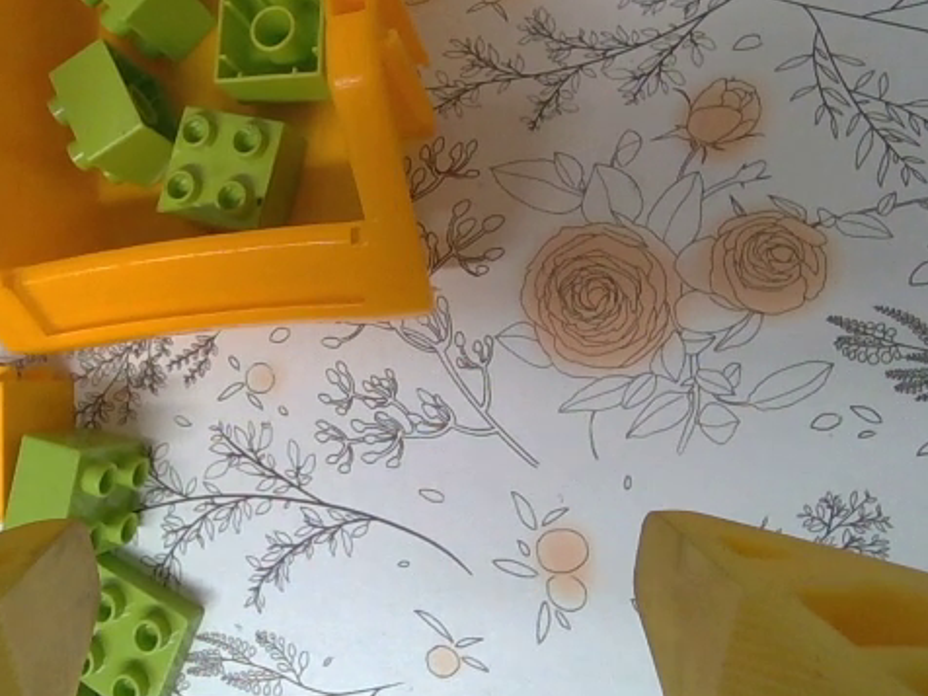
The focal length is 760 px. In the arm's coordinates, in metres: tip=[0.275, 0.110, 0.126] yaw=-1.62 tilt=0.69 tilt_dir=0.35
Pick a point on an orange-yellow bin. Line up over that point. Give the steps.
Orange-yellow bin: pixel (195, 291)
Spot straight below the gripper: (493, 474)
Offset right in the image ≈ -0.064 m
Offset up in the image ≈ 0.047 m
Image right, in the arm's axes = (cos(yaw), sin(yaw)) = (cos(-1.62), sin(-1.62)) = (-0.049, -0.999)
Image up, in the arm's axes = (-sin(yaw), cos(yaw)) = (0.999, -0.049)
Move = offset right · image right + offset up · image up = -0.064 · (-0.049, -0.999) + 0.047 · (0.999, -0.049) = (0.050, 0.062) m
New position = tip + move = (0.275, 0.110) + (0.050, 0.062) = (0.325, 0.172) m
Length of the move = √(0.050² + 0.062²) = 0.080 m
Already lined up (within 0.02 m)? 0.080 ≥ 0.02, so no
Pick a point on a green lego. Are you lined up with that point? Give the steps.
Green lego: pixel (137, 632)
Spot straight below the gripper: (493, 474)
Offset right in the image ≈ -0.097 m
Offset up in the image ≈ -0.042 m
Image right, in the arm's axes = (cos(yaw), sin(yaw)) = (cos(-1.62), sin(-1.62)) = (-0.049, -0.999)
Image up, in the arm's axes = (-sin(yaw), cos(yaw)) = (0.999, -0.049)
Move = offset right · image right + offset up · image up = -0.097 · (-0.049, -0.999) + (-0.042) · (0.999, -0.049) = (-0.037, 0.099) m
New position = tip + move = (0.275, 0.110) + (-0.037, 0.099) = (0.238, 0.209) m
Length of the move = √((-0.037)² + 0.099²) = 0.106 m
Lined up (within 0.02 m)? 0.106 ≥ 0.02, so no
